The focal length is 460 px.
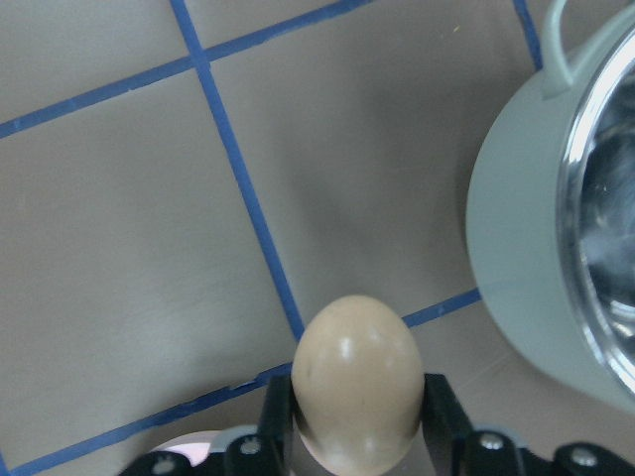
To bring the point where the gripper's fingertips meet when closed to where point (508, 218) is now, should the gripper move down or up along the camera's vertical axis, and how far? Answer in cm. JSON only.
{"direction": "up", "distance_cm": 7.0}

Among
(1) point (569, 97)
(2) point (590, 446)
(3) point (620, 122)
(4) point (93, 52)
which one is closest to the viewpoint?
(2) point (590, 446)

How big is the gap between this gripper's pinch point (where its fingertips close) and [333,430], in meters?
0.030

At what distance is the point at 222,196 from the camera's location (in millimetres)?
341

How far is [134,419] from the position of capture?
339mm

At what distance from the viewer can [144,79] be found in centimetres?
33.8

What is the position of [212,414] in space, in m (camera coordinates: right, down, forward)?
(-0.080, 0.129, 0.342)

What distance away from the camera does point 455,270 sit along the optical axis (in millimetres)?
351

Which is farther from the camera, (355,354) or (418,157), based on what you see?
(418,157)

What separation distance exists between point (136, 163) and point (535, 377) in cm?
34.2

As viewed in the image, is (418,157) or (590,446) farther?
(418,157)

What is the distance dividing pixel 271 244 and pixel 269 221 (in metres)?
0.017

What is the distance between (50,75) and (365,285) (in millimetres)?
278

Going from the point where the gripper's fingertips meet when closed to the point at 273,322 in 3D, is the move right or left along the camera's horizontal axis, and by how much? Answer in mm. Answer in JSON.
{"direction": "left", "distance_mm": 47}

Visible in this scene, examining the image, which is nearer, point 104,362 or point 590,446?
point 590,446

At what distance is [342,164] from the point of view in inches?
13.61

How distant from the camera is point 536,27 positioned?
352 mm

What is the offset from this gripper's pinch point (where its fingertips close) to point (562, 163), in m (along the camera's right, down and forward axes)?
(0.103, -0.094, 0.060)

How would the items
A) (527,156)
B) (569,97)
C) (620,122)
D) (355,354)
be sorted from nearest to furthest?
(355,354) → (569,97) → (527,156) → (620,122)

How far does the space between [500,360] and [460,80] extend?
21.6 cm

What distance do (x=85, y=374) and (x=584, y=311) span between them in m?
0.327

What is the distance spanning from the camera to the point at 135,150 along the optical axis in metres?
0.337

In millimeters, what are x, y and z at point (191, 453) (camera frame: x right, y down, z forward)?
(-77, 129, 276)

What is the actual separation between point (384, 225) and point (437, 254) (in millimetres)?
46

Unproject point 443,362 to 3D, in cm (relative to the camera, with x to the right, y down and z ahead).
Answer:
(9.4, 9.4, 35.1)

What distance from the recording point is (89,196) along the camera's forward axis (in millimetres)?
336

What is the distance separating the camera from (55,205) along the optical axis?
13.16 inches
